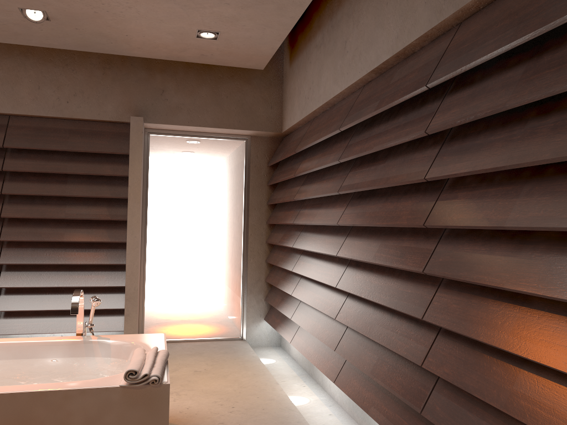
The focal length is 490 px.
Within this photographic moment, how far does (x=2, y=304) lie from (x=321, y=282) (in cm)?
266

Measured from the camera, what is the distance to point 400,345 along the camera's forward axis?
7.17ft

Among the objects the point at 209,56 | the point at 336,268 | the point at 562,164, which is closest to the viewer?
the point at 562,164

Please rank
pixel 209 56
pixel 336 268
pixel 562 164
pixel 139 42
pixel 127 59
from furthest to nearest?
pixel 127 59
pixel 209 56
pixel 139 42
pixel 336 268
pixel 562 164

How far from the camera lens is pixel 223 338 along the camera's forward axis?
4.75 m

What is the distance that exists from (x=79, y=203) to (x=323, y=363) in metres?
2.47

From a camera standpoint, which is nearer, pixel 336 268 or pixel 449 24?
pixel 449 24

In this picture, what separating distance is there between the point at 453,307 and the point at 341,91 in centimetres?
175

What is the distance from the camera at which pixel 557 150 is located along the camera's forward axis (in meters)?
1.35

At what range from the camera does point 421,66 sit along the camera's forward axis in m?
2.20

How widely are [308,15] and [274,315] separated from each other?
263cm

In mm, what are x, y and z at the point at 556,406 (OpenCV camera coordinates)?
(757, 538, 1361)

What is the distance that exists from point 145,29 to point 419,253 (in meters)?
2.56

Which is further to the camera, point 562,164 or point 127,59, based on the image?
point 127,59

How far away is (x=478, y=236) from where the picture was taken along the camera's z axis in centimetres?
179

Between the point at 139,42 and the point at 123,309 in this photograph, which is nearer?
the point at 139,42

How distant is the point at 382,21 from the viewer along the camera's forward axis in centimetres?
260

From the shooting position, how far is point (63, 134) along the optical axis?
4156 mm

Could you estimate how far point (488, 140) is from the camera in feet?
5.60

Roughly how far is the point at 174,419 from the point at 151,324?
1.86 m

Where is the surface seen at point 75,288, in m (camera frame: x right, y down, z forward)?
(-1.77, 0.64, 4.17)

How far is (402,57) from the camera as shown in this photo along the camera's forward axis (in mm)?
2500

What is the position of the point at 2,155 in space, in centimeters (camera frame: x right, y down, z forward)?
(-231, -47, 403)
